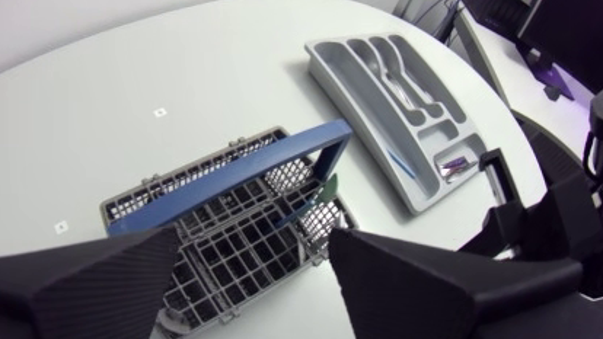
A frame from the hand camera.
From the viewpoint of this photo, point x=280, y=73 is 598 mm away.
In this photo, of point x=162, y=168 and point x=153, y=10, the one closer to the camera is point x=162, y=168.
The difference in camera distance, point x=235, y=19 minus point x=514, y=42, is -502 mm.
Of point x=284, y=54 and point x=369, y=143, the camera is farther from point x=284, y=54.
